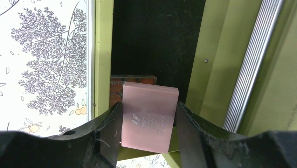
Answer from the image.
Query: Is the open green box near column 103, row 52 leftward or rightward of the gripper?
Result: left
